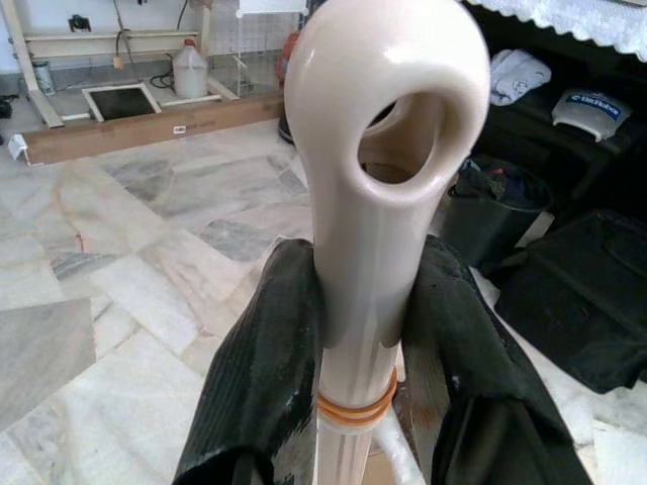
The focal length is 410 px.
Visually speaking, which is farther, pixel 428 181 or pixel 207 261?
pixel 207 261

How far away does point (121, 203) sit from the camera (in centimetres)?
126.2

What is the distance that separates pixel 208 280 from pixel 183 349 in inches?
8.36

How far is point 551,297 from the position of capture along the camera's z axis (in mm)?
1048

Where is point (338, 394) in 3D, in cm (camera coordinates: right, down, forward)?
(0.2, 3.8, 10.5)

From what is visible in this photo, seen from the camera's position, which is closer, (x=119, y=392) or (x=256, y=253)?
(x=119, y=392)

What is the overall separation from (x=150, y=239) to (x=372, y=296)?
121.5 cm

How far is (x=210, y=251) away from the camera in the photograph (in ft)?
3.863

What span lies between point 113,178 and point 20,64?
23.66 inches

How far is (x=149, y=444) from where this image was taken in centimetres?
81.1

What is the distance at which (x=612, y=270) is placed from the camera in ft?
3.477

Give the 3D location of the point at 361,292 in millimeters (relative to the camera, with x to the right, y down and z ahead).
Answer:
(6, 9, 78)

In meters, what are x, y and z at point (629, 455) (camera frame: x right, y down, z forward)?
(0.692, 0.490, 0.962)

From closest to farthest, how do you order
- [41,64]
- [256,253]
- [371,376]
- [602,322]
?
[371,376] → [602,322] → [256,253] → [41,64]

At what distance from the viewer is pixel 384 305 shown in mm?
81

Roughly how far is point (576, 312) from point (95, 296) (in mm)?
1192

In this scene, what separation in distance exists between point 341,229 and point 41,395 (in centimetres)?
102.4

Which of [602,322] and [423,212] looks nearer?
[423,212]

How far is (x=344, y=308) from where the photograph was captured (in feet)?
0.270

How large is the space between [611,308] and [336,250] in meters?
1.100

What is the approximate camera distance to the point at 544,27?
4.022 feet

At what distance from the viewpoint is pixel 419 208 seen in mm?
67

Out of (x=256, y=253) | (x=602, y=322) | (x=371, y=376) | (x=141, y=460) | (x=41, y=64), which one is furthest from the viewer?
(x=41, y=64)
